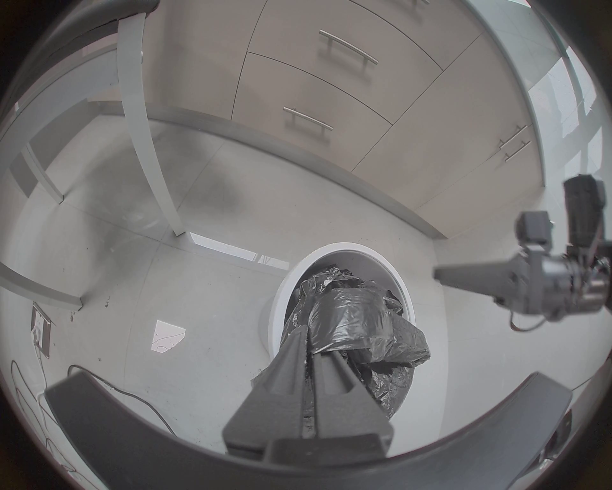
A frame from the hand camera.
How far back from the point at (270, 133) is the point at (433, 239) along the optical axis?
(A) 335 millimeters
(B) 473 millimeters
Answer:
(B) 473 millimeters
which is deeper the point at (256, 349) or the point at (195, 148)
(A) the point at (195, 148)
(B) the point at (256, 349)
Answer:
(A) the point at (195, 148)
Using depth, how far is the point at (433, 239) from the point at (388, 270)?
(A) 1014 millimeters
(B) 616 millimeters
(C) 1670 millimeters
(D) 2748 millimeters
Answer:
(A) 1014 millimeters
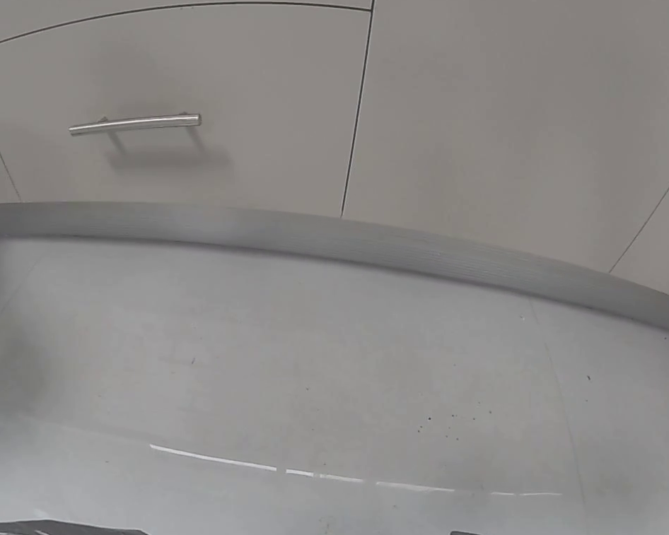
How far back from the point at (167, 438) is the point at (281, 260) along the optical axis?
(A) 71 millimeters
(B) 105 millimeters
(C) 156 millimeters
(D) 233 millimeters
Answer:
(D) 233 millimeters
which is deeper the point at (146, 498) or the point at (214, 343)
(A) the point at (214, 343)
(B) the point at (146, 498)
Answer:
(A) the point at (214, 343)
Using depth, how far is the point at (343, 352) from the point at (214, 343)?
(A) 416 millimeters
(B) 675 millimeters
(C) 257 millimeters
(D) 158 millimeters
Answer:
(D) 158 millimeters
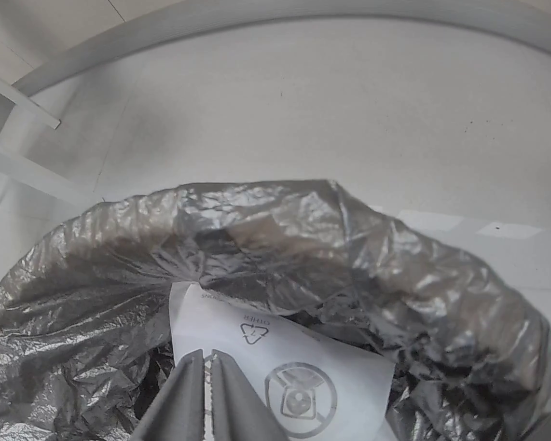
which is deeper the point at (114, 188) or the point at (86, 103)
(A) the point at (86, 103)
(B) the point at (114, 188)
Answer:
(A) the point at (86, 103)
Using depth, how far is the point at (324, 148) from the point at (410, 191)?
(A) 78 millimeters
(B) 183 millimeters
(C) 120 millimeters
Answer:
(C) 120 millimeters
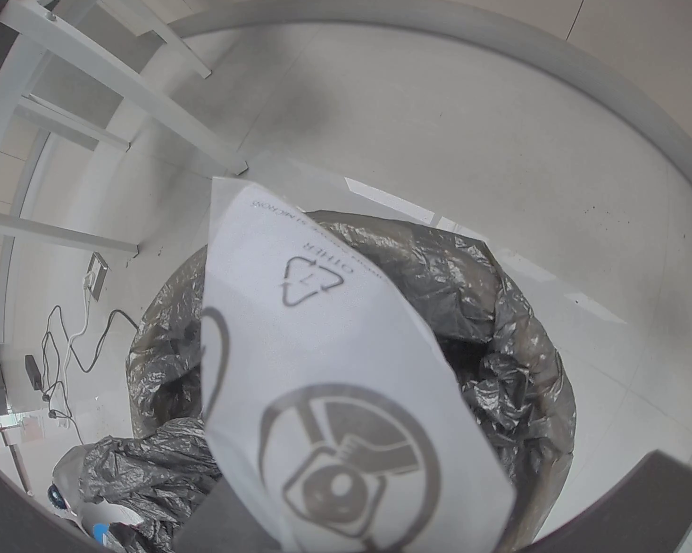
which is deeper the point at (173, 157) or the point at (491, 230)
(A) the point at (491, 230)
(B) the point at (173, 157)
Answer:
(B) the point at (173, 157)
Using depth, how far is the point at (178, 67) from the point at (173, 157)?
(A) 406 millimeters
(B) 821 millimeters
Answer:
(A) 406 millimeters
